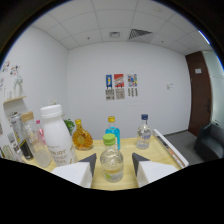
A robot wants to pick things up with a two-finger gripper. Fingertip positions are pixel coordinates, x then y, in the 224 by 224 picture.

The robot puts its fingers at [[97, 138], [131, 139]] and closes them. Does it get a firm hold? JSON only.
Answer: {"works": false, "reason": "misses"}

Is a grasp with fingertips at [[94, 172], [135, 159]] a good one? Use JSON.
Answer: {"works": false, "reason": "misses"}

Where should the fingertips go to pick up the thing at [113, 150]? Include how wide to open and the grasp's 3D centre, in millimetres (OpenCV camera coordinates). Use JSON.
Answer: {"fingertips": [[96, 155], [126, 152]], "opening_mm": 46, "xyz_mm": [-1, 64, 122]}

